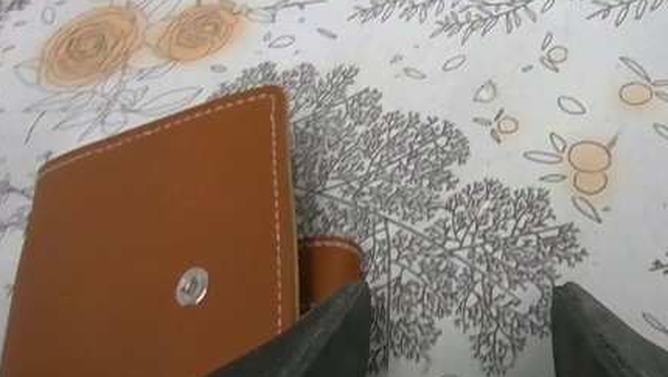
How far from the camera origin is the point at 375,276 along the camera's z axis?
0.548 feet

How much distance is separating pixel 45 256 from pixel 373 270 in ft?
0.267

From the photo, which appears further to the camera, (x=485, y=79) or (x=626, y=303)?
(x=485, y=79)

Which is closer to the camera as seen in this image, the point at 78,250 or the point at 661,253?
the point at 661,253

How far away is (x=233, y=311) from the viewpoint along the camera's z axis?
5.84 inches

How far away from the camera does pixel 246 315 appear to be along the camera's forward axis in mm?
146

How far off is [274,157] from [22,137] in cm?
11.4

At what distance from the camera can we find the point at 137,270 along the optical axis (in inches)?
6.51

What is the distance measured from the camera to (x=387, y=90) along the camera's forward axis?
20.0 cm

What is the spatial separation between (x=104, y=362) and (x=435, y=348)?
7.3 cm

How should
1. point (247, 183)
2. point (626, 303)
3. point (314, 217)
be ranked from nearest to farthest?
point (626, 303) < point (247, 183) < point (314, 217)

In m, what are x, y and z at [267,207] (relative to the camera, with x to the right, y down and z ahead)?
(-0.014, 0.004, 0.157)

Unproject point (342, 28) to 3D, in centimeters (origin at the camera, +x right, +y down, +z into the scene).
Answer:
(0.4, -5.1, 22.1)

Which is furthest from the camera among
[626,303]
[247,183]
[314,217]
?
[314,217]

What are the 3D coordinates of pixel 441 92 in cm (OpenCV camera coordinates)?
(3.1, -2.8, 19.3)

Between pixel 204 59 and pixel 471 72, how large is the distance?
90 millimetres

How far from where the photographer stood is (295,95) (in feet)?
0.690

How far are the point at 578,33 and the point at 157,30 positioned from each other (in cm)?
14.4

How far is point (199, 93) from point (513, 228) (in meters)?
0.113

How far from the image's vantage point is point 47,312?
17.3 cm

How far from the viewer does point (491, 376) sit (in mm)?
143

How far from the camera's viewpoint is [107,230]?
175 millimetres

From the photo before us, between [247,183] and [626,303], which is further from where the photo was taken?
[247,183]
